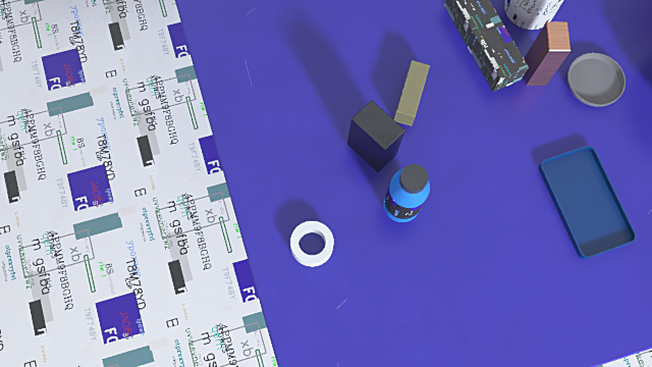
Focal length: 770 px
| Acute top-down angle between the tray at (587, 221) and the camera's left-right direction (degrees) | 70° |
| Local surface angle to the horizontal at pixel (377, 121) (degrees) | 0° |
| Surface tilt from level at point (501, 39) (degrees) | 0° |
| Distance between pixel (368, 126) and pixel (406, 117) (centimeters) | 8.9 centimeters |
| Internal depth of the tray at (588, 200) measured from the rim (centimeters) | 1.0 centimeters |
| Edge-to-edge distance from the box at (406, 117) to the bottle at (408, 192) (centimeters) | 8.0 centimeters |
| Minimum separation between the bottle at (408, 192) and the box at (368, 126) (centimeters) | 2.6 centimeters |
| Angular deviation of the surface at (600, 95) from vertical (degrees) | 90° |
